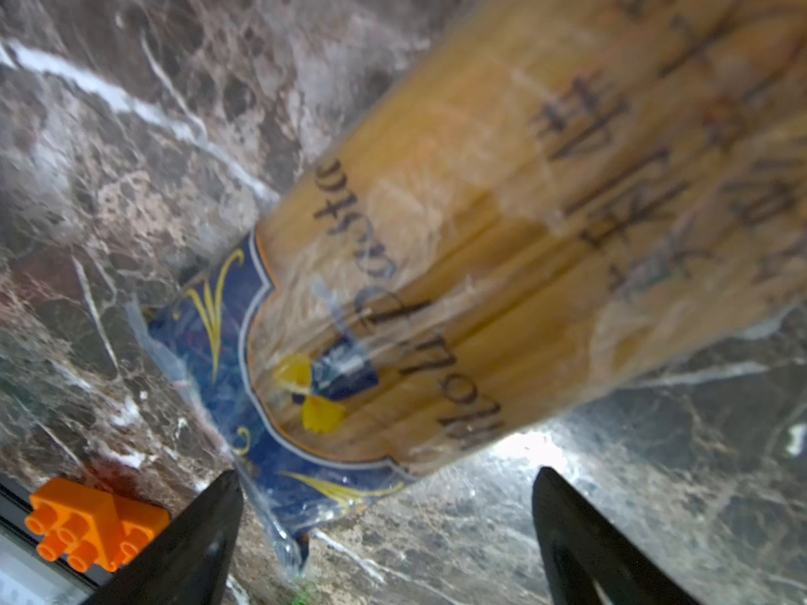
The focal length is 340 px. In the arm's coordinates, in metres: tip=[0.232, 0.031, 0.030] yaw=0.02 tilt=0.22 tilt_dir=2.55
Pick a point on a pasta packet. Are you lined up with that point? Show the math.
Pasta packet: at (487, 261)
Spot straight below the gripper: (397, 432)
Offset right in the image ≈ 0.020 m
Offset up in the image ≈ 0.066 m
Image right, in the arm's axes = (cos(yaw), sin(yaw)) = (cos(0.02), sin(0.02)) = (1.000, 0.020)
Image up, in the arm's axes = (-sin(yaw), cos(yaw)) = (-0.020, 1.000)
Move = offset right · image right + offset up · image up = 0.020 · (1.000, 0.020) + 0.066 · (-0.020, 1.000) = (0.019, 0.066) m
New position = tip + move = (0.232, 0.031) + (0.019, 0.066) = (0.251, 0.097) m
Length of the move = √(0.019² + 0.066²) = 0.069 m
Lined up (within 0.02 m)? 0.069 ≥ 0.02, so no
